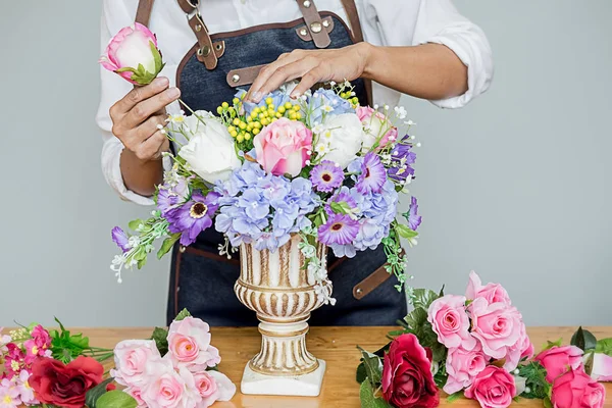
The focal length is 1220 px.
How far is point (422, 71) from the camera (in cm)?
198.6
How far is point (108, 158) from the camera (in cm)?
217.8
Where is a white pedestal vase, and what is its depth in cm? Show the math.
Position in the image: (279, 320)
Endpoints: (273, 253), (286, 394)
Apparent size = sqrt((286 - 273)**2 + (394 - 253)**2) = 142 px
Physical size ~ 20.1 cm
Distance = focal length * physical size / apparent size = 1220 * 20.1 / 142 = 172.7 cm
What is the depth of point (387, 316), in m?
2.154
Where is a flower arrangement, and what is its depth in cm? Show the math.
Position in the image: (279, 176)
Endpoints: (169, 170), (408, 183)
Apparent size = sqrt((408 - 169)**2 + (183 - 170)**2) = 239 px
Physical size ~ 32.0 cm
Distance = focal length * physical size / apparent size = 1220 * 32.0 / 239 = 163.3 cm
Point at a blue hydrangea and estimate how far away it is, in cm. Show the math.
Position in the image: (263, 207)
Endpoints: (219, 209), (319, 204)
Apparent size = sqrt((319 - 219)**2 + (209 - 204)**2) = 100 px
Physical size ~ 13.1 cm
Distance = focal length * physical size / apparent size = 1220 * 13.1 / 100 = 159.8 cm
